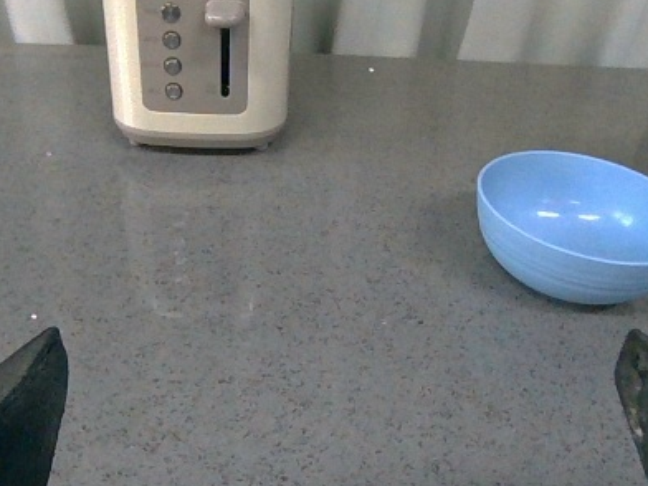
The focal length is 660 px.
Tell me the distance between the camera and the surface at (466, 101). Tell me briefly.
The surface at (466, 101) is at a depth of 27.7in.

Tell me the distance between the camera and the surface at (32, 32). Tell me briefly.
The surface at (32, 32) is at a depth of 29.4in.

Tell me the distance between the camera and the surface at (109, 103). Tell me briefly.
The surface at (109, 103) is at a depth of 24.9in.

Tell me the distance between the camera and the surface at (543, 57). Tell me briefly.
The surface at (543, 57) is at a depth of 32.3in.

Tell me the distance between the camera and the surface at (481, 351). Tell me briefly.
The surface at (481, 351) is at a depth of 15.0in.

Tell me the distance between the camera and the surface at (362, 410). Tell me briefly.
The surface at (362, 410) is at a depth of 13.3in.

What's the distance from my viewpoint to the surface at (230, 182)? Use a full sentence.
From the viewpoint of this photo, the surface at (230, 182) is 20.4in away.

